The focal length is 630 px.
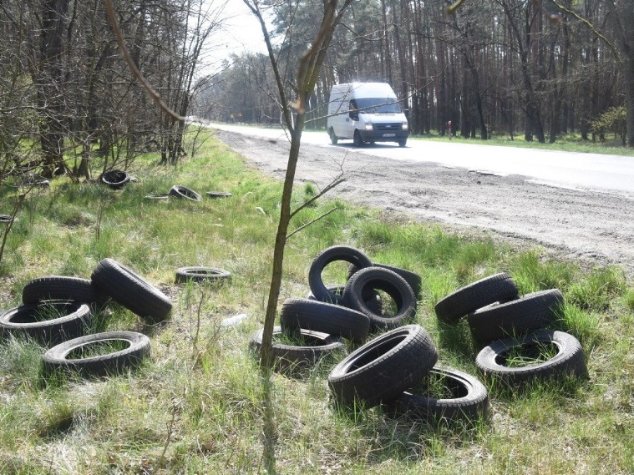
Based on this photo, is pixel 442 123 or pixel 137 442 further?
pixel 442 123

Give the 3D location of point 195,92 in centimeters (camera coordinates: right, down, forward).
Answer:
(-351, -418, 1808)

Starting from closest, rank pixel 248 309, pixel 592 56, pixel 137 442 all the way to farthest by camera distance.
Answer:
pixel 137 442 → pixel 248 309 → pixel 592 56

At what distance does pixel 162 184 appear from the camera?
14.5m

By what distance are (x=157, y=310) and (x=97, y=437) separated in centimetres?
212

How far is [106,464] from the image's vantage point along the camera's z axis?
2996 millimetres

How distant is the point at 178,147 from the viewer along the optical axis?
19.2 meters

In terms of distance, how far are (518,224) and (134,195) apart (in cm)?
751

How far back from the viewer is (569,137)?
47168 mm

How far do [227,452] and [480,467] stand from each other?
126cm

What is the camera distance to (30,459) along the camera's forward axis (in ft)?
10.00

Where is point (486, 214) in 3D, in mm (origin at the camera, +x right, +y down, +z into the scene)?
(2524, -348, 9321)

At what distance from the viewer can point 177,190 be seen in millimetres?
12407

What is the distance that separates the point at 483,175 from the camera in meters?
14.2

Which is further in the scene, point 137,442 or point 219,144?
point 219,144

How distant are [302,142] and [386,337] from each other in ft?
89.9

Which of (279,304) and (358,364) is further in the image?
(279,304)

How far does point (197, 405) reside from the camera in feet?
11.7

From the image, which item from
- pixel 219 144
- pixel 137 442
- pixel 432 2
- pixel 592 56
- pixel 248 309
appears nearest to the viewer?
pixel 137 442

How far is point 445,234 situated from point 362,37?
4.61m

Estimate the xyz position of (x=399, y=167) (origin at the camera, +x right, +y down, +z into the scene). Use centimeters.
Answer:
(225, -191, 1703)

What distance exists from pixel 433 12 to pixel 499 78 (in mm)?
9758

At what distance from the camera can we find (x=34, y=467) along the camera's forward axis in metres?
2.98
